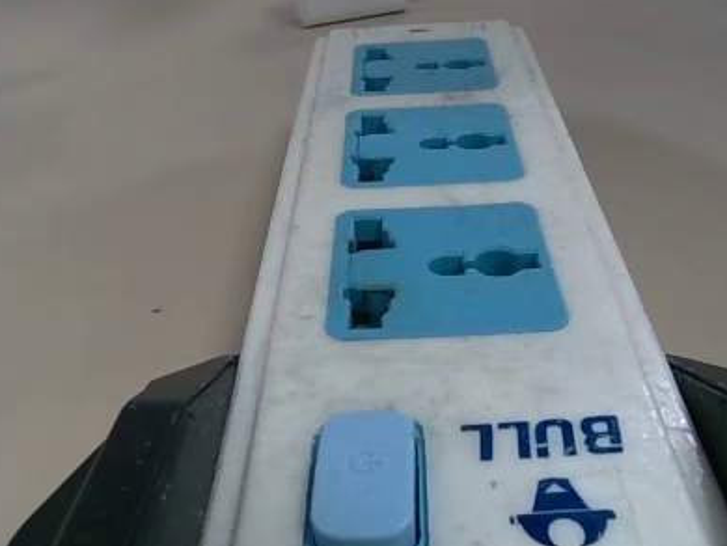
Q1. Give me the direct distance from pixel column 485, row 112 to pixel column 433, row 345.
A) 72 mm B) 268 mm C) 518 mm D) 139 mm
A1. A

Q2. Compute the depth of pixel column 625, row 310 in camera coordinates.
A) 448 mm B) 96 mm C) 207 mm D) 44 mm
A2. B

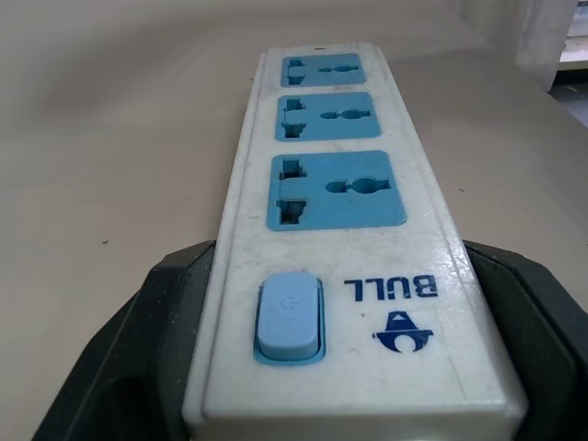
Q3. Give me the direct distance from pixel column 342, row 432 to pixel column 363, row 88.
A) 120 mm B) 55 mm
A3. A

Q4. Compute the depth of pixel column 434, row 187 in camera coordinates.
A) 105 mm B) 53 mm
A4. A

